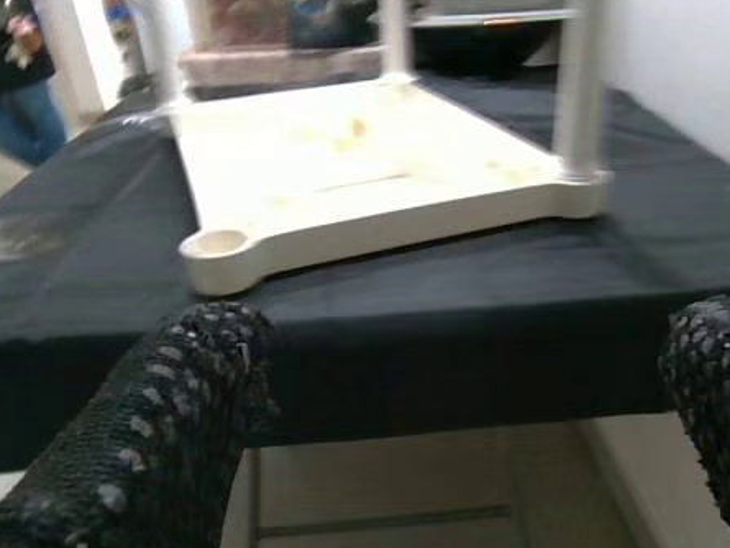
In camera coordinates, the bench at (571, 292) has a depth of 47.5 cm.
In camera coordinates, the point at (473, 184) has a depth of 62.0 cm.
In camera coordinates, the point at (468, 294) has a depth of 48.4 cm.
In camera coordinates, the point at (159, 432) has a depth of 6.9 cm.
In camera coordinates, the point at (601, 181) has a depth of 58.4 cm.
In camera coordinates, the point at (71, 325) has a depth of 51.0 cm.
